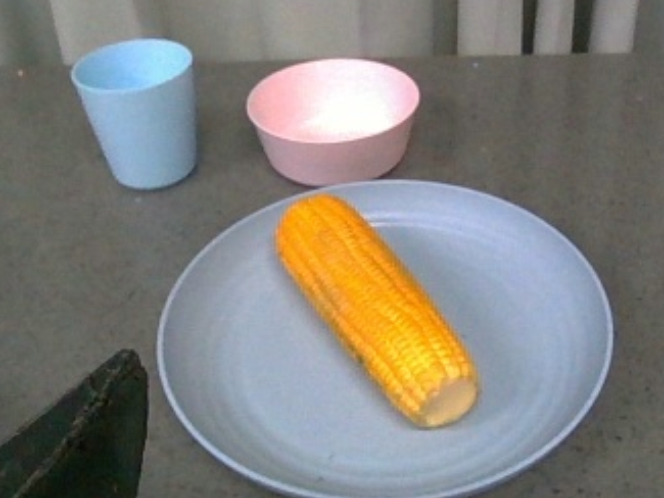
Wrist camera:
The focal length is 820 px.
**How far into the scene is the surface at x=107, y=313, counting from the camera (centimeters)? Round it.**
It's 47 centimeters away.

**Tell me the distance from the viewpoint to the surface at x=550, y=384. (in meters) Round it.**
Looks like 0.39 meters.

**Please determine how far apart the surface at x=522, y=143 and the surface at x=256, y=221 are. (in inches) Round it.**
About 9 inches apart.

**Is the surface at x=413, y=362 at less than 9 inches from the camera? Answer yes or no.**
no

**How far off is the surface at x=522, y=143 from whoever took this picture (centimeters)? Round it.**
It's roughly 58 centimeters from the lens.

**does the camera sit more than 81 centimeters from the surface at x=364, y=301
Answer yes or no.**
no

